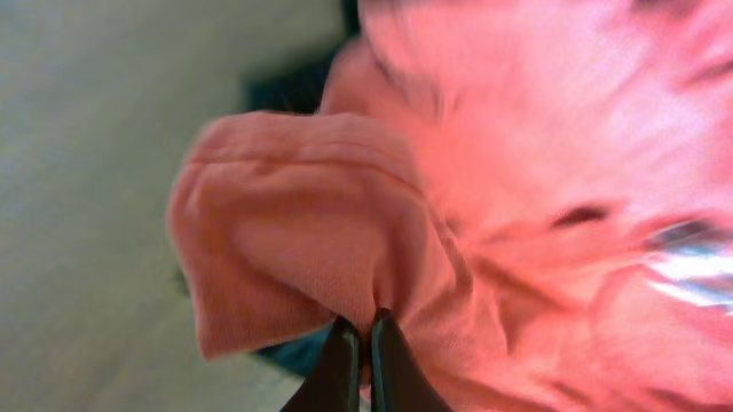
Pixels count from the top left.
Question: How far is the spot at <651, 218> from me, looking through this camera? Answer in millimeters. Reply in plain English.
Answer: From where the picture was taken, the spot at <651, 218> is about 177 mm away.

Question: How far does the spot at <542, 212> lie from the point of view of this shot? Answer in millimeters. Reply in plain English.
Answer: The z-distance from the camera to the spot at <542, 212> is 171 mm.

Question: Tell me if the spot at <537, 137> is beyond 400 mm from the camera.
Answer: No

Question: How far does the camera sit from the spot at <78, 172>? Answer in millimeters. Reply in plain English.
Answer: The image puts the spot at <78, 172> at a depth of 194 mm.

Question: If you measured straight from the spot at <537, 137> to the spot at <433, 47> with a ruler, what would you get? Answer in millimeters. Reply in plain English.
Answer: The straight-line distance between the spot at <537, 137> and the spot at <433, 47> is 64 mm.

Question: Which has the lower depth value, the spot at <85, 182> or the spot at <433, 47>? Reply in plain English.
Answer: Looking at the spot at <85, 182> and the spot at <433, 47>, the camera sits closer to the spot at <433, 47>.

